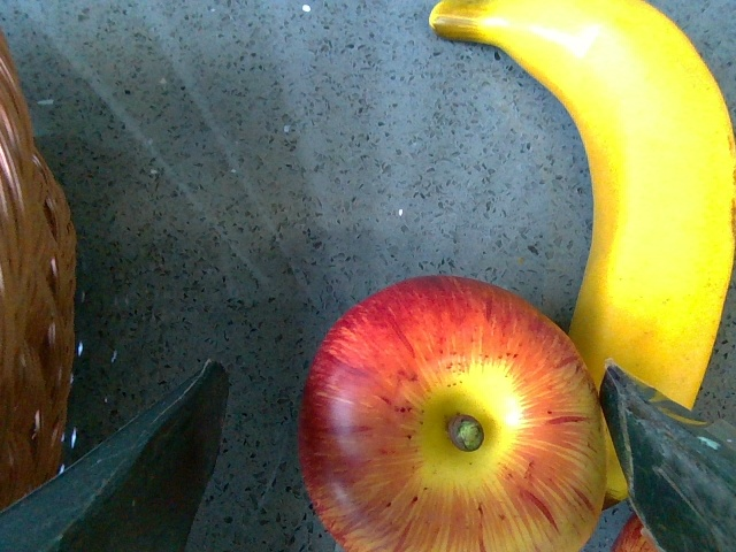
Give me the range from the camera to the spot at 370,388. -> About 93 mm.
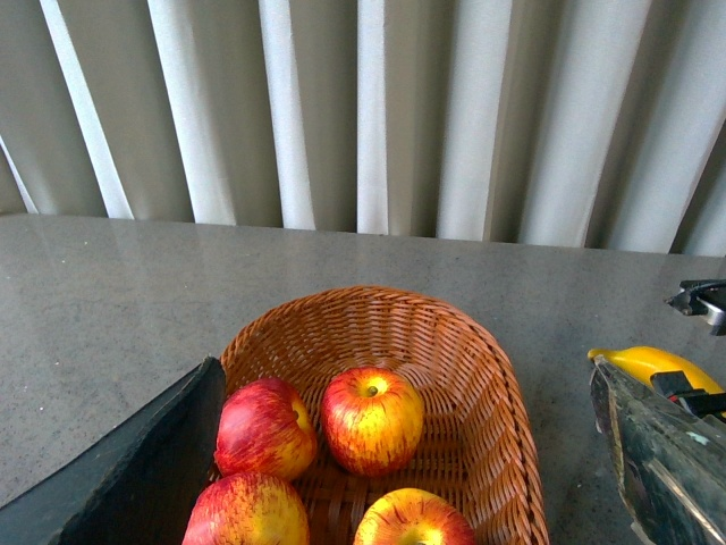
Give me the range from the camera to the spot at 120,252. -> About 654 mm.
